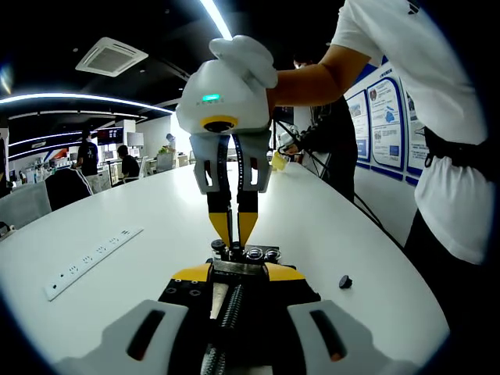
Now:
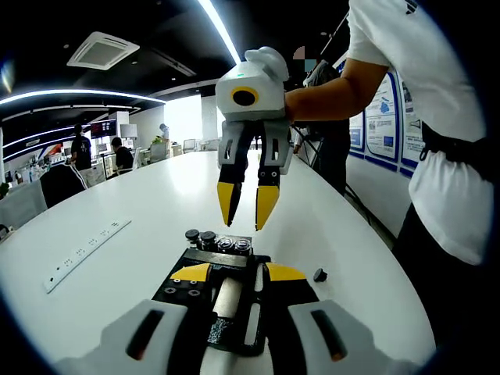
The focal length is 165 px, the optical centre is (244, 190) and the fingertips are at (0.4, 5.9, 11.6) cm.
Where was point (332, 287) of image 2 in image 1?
[354, 292]
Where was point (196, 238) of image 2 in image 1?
[222, 249]
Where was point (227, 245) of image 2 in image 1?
[257, 256]
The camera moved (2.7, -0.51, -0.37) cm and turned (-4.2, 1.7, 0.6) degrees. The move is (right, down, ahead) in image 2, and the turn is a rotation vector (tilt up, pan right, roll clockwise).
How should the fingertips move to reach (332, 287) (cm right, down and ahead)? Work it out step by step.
Same point in image 1: (354, 292)
Lens distortion: too large to triangulate
Depth ≈ 17.0 cm
Right of the camera ≈ 11.8 cm
Down from the camera ≈ 12.9 cm
Offset = (right, down, depth) - fingertips = (11.8, 12.9, 17.0) - (0.4, 5.9, 11.6) = (11.4, 7.0, 5.4) cm
Between the fingers? no
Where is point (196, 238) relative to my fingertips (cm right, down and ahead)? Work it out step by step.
Same point in image 1: (222, 249)
Lens distortion: too large to triangulate
Depth ≈ 19.6 cm
Right of the camera ≈ -6.0 cm
Down from the camera ≈ 6.0 cm
Offset = (right, down, depth) - fingertips = (-6.0, 6.0, 19.6) - (0.4, 5.9, 11.6) = (-6.4, 0.1, 8.0) cm
Between the fingers? no
